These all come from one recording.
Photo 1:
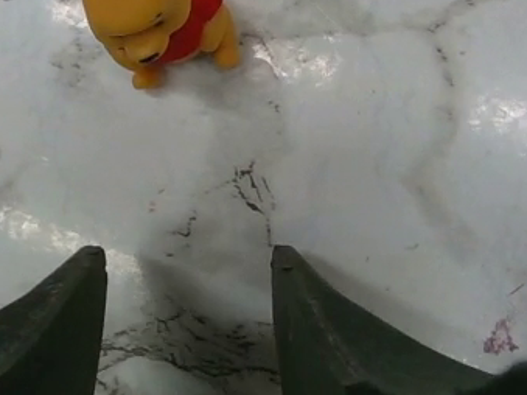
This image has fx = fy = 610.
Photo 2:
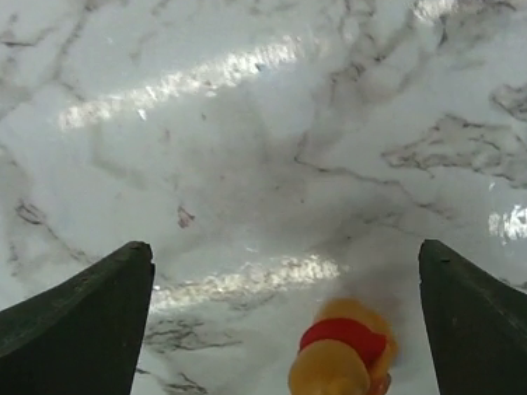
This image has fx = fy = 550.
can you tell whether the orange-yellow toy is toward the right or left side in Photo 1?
Left
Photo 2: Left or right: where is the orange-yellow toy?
Right
